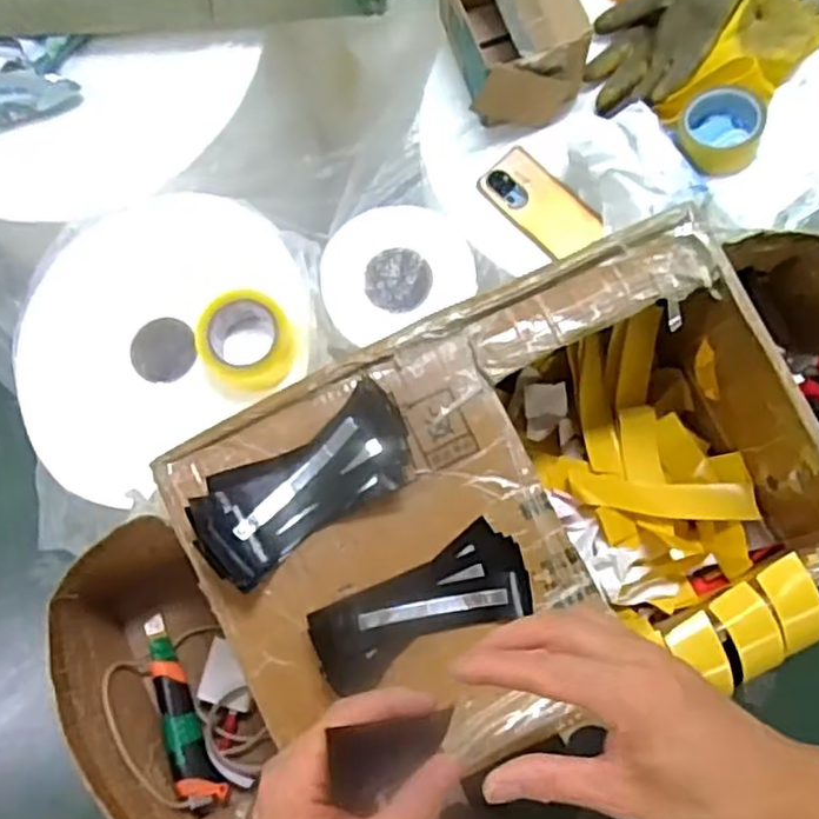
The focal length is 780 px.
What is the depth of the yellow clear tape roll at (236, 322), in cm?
92.3
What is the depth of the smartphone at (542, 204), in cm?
95.4
